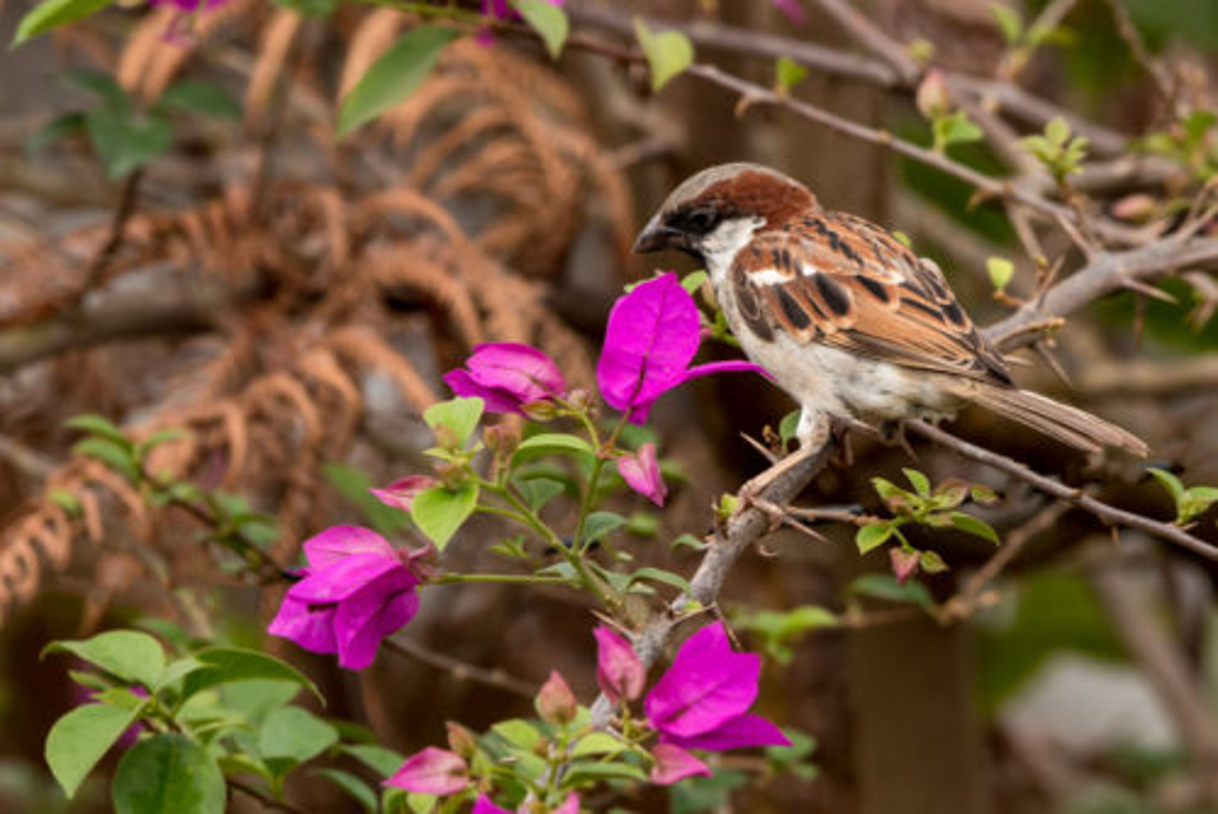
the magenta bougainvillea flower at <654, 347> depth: 55.3 centimeters
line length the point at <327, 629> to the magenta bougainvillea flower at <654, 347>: 10.9 centimeters
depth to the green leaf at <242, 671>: 59.3 centimeters
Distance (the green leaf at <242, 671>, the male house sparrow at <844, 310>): 20.9 centimeters
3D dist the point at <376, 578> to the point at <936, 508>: 13.8 centimeters
